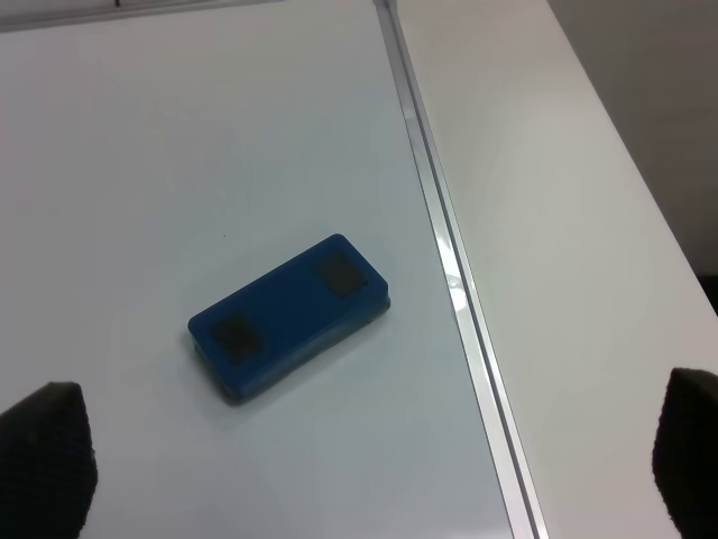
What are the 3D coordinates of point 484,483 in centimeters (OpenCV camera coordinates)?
(6.9, 11.9, 38.5)

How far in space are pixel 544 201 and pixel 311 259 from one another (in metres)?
0.20

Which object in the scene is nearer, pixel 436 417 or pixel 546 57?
pixel 436 417

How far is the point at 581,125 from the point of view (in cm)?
59.3

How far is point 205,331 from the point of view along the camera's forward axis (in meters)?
0.42

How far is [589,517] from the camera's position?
0.38m

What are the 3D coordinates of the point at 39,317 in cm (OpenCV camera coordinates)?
(-20.9, 3.0, 44.8)

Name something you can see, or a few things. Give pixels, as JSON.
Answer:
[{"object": "board eraser", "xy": [290, 317]}]

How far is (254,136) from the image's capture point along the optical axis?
1.871 ft

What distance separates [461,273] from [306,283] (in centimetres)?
11.2

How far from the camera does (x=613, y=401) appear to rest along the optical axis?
42.1 cm

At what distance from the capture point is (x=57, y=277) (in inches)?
18.47

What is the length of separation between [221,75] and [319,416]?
1.163 ft

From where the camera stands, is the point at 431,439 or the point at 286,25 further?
the point at 286,25

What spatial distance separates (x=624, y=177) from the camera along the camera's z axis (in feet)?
1.81

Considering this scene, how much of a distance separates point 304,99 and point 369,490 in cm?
35.7

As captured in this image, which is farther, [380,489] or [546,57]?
[546,57]

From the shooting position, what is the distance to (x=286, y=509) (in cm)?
37.3
